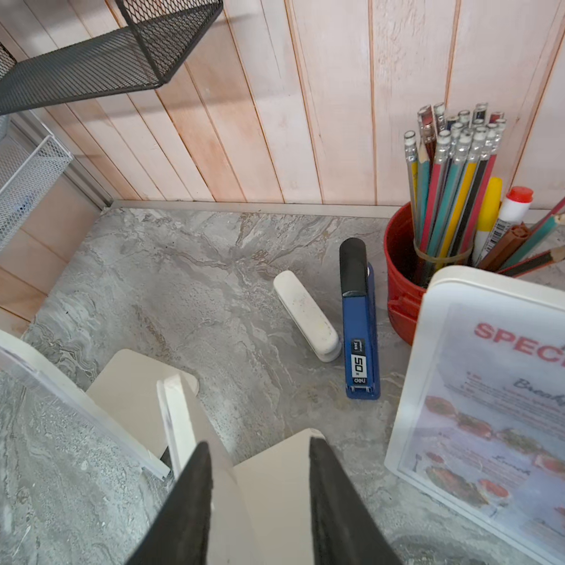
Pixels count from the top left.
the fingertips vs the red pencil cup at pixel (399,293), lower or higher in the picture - lower
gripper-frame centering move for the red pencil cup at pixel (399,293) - 11.4 cm to the right, 4.4 cm down
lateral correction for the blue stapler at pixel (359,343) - right
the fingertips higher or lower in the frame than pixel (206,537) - higher
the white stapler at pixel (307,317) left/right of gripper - right
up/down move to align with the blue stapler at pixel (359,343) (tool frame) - 10.0 cm down
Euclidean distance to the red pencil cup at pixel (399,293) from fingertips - 21.4 cm
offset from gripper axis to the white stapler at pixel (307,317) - 4.5 cm to the right, 10.0 cm down
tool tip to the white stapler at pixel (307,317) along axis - 22.6 cm
